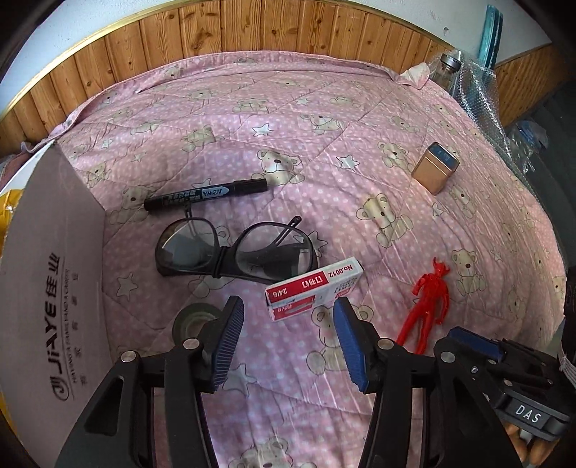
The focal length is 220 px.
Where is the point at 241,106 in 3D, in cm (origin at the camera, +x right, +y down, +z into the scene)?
(-7.7, -22.7, 30.9)

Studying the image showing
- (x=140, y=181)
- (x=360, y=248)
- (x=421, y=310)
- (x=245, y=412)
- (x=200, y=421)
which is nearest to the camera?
(x=200, y=421)

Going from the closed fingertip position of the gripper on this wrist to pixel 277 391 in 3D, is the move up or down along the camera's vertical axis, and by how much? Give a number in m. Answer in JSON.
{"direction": "down", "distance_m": 0.074}

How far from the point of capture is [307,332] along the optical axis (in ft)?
0.526

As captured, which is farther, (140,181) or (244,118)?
(244,118)

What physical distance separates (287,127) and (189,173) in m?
0.149

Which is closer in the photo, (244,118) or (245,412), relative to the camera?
(245,412)

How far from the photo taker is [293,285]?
140 mm

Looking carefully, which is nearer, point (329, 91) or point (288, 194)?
point (288, 194)

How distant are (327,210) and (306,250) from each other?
5.9 centimetres

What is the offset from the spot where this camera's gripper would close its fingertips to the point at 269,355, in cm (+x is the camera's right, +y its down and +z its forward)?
(-1.3, 4.8, 1.9)

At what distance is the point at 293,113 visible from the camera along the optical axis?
0.303 meters

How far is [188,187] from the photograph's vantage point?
21.9 centimetres

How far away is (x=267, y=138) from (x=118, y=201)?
20.7 cm

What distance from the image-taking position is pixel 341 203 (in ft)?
0.727

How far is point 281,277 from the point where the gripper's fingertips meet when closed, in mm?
33

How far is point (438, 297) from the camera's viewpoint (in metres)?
0.166

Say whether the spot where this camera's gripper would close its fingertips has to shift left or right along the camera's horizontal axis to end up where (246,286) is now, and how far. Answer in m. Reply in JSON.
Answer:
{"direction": "left", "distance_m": 0.033}

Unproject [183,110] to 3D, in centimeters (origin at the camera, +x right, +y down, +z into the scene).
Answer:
(-18.0, -23.2, 30.2)

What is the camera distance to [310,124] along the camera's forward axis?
289mm

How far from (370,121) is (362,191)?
182 mm

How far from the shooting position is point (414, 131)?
1.065ft

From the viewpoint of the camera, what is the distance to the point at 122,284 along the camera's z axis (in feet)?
0.532

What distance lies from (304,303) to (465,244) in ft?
0.739

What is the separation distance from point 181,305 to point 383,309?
0.169m

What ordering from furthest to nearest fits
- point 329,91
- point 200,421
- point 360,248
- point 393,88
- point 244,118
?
point 393,88 > point 329,91 > point 244,118 > point 360,248 > point 200,421

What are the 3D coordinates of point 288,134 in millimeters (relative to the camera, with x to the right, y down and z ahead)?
(1, -147, 272)
